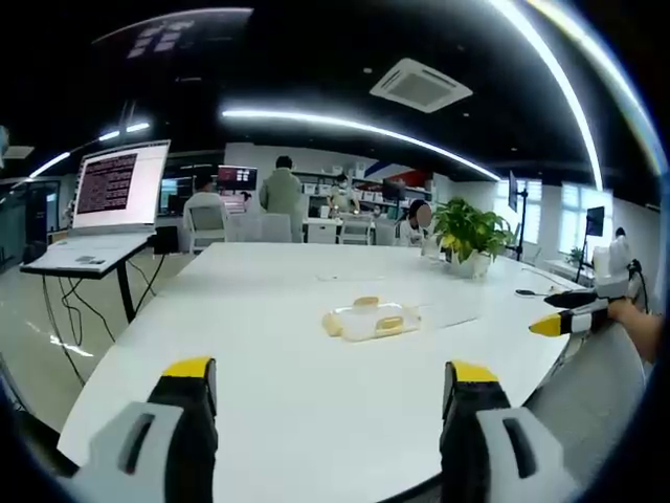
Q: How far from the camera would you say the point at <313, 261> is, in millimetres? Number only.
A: 876
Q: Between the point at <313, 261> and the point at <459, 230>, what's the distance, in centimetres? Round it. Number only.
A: 60
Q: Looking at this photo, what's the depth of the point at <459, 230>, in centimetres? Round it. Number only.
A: 76
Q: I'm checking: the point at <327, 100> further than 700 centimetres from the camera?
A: No
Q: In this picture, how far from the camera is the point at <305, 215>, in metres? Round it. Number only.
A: 3.35
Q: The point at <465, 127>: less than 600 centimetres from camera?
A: Yes
